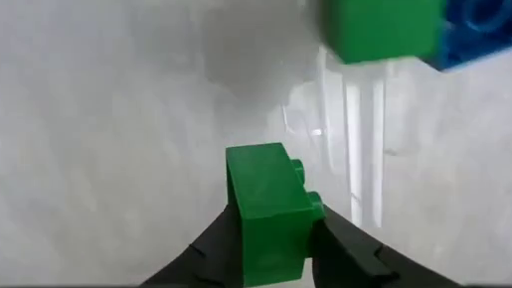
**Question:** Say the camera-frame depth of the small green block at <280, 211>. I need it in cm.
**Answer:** Roughly 8.5 centimetres.

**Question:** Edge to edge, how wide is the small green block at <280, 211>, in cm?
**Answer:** About 2.3 centimetres.

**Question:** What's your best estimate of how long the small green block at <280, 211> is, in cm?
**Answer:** Somewhere around 4.5 centimetres.

